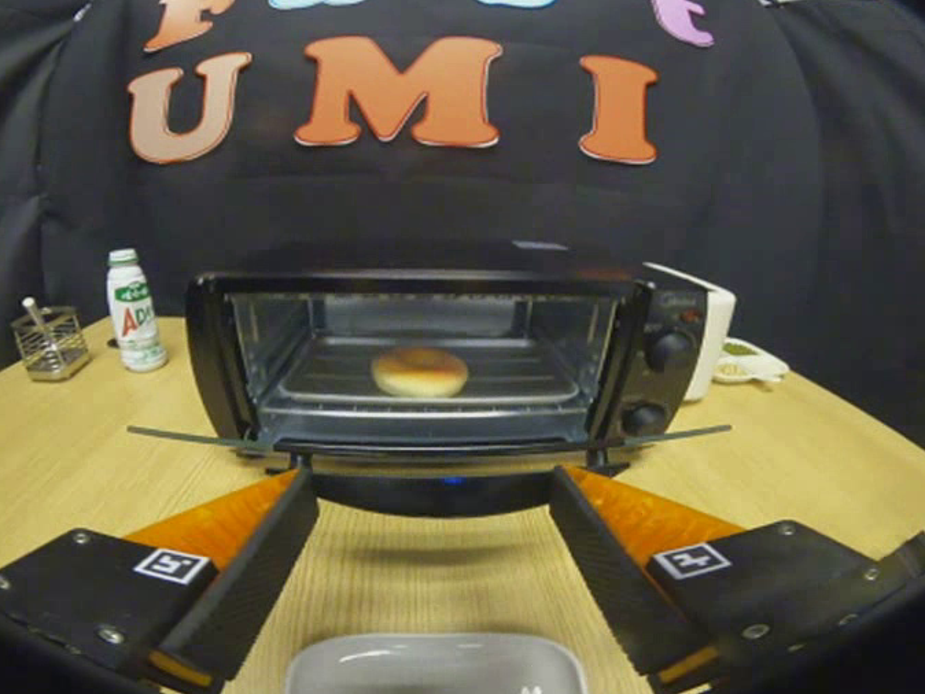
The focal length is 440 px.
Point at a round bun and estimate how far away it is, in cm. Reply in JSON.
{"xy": [420, 371], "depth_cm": 35.3}
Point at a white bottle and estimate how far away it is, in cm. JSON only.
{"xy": [135, 312], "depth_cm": 47.5}
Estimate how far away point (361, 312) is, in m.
0.495
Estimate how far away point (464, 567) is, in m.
0.237
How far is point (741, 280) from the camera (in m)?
0.838
